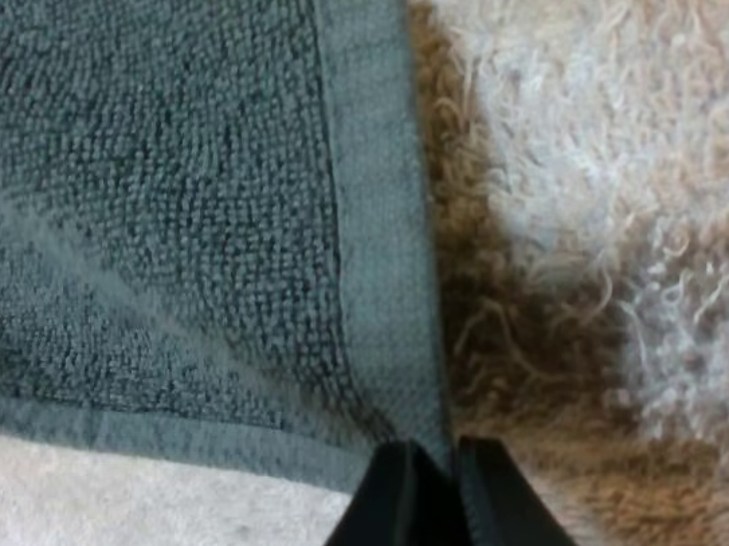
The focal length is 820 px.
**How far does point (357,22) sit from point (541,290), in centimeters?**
4.9 cm.

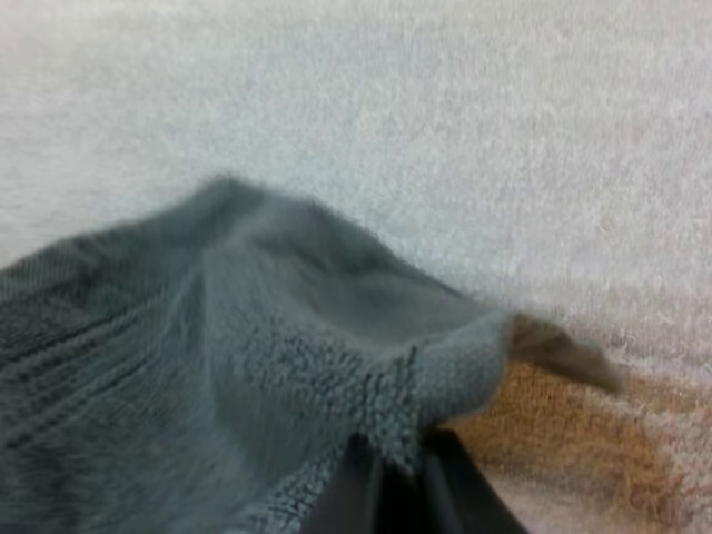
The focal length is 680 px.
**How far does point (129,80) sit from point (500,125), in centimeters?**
23.3 cm.

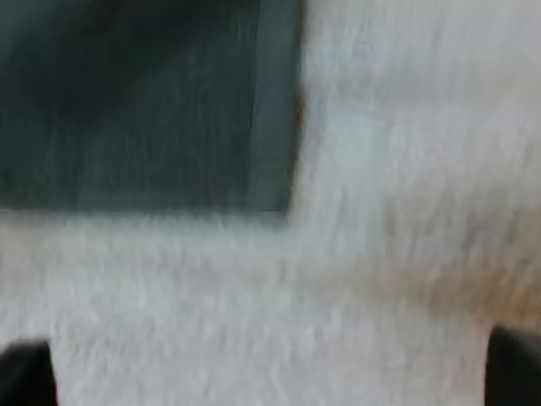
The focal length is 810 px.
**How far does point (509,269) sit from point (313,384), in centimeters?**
7.0 cm.

